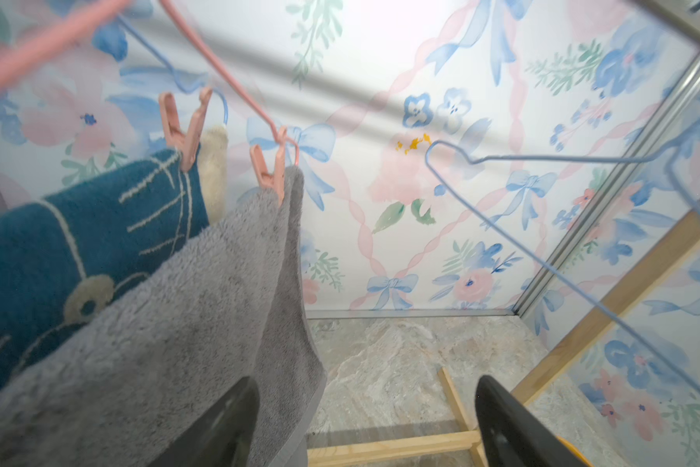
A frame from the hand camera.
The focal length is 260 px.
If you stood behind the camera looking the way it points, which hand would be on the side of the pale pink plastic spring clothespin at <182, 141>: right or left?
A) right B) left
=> B)
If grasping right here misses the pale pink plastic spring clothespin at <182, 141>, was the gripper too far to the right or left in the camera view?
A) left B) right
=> B)
